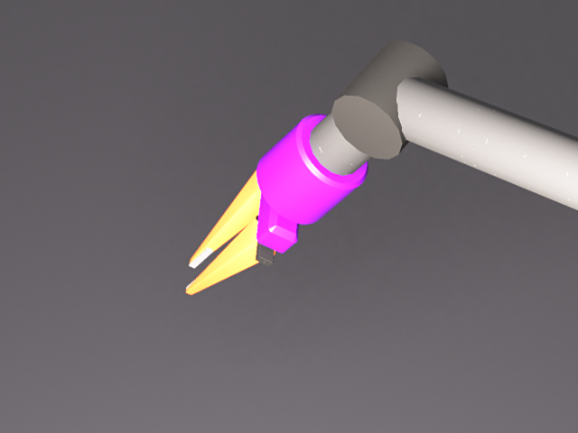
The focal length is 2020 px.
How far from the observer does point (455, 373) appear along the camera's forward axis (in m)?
1.860

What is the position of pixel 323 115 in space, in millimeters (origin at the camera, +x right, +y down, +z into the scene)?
(26, -74, 1485)

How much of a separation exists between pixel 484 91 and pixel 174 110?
0.321 meters

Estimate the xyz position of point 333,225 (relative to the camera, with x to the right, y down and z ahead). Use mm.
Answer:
(44, 9, 1982)

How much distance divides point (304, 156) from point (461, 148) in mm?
146

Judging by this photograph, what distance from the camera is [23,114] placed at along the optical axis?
209.9 centimetres

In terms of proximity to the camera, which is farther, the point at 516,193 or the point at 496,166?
the point at 516,193

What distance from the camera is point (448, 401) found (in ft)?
6.037

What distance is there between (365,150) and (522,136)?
14.8cm

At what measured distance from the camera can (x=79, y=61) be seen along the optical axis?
214.5 centimetres

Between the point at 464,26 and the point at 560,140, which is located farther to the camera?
the point at 464,26

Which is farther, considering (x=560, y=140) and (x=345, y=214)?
(x=345, y=214)

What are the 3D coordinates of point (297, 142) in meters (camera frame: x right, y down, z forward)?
(0.006, -0.054, 1.459)

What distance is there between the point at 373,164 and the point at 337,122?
0.609 meters

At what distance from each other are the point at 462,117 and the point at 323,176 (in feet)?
0.465

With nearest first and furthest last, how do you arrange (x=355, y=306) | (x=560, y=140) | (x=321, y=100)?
(x=560, y=140), (x=355, y=306), (x=321, y=100)

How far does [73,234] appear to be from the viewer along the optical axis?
1.989 metres

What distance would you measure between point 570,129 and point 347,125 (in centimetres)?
67.5

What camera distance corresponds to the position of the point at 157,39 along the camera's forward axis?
2.162 m

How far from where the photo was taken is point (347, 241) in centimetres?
196.8

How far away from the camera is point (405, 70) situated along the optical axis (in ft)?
4.609

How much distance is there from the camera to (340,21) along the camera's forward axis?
2.167 metres

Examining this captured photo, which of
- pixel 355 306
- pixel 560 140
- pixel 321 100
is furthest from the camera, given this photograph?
pixel 321 100
